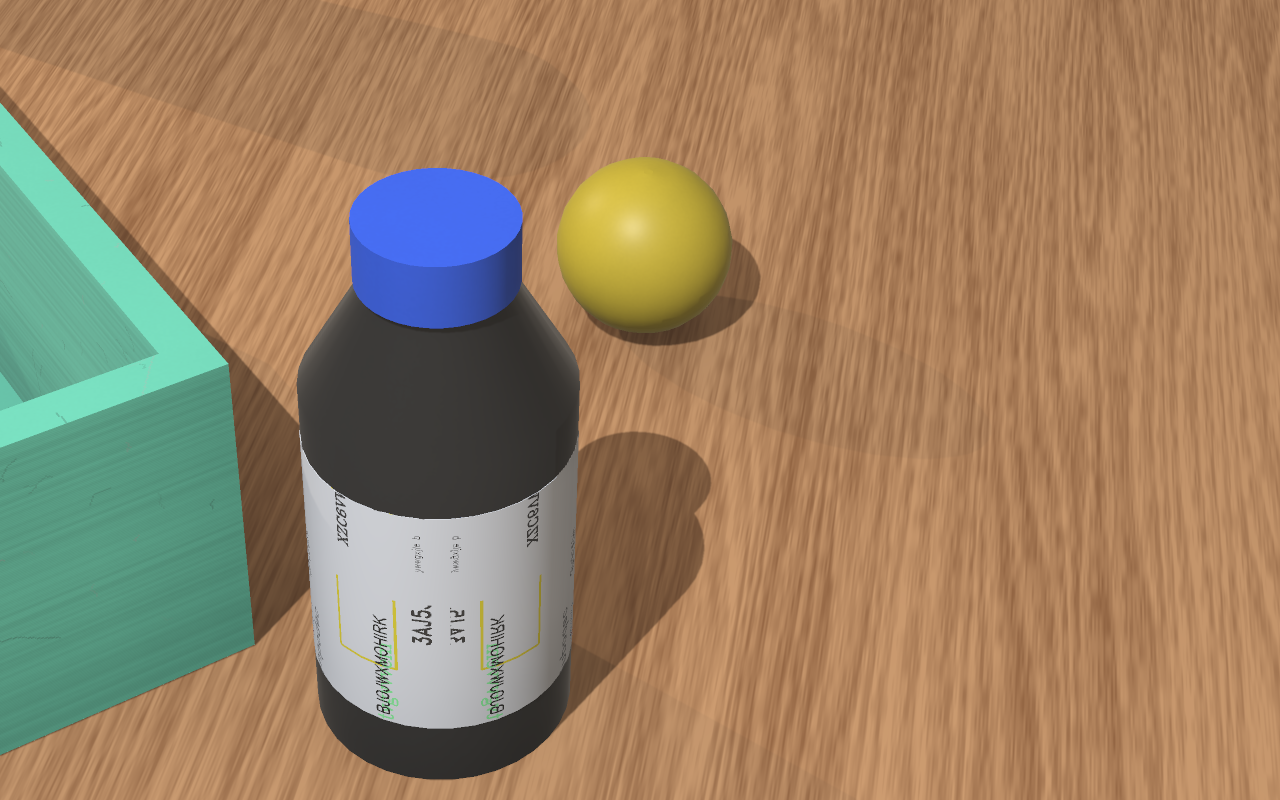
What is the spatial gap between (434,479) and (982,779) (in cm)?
13.4

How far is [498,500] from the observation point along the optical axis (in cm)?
40.5

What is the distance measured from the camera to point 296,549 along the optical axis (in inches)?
19.57

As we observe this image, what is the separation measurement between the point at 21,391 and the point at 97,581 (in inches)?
4.01

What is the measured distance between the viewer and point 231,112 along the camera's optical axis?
0.631m

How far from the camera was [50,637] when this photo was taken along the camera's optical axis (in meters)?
0.438

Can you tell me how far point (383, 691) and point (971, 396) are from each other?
181 mm

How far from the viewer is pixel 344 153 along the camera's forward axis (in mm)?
618

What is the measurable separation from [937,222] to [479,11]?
0.163 m

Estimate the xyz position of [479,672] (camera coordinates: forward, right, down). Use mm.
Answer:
(431, -30, 52)

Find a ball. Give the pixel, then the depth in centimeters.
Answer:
[644, 245], 53.2 centimeters

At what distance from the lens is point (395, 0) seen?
0.683 m

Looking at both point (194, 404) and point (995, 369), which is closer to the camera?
point (194, 404)

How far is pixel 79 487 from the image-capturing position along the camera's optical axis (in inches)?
16.59

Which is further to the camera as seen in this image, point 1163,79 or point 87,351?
point 1163,79

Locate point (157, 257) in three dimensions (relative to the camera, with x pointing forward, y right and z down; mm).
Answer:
(577, -123, -36)

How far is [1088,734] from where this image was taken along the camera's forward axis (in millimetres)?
465

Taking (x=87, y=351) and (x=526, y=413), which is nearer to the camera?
(x=526, y=413)
